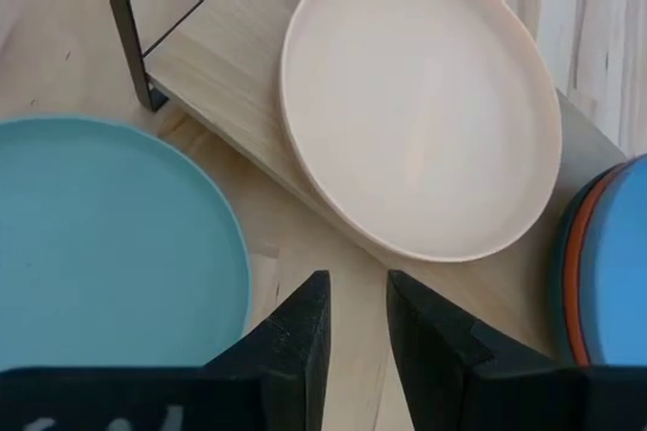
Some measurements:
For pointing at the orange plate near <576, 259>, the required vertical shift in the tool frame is down.
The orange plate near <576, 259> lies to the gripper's right.
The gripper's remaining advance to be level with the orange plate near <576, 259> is 10.7 centimetres.
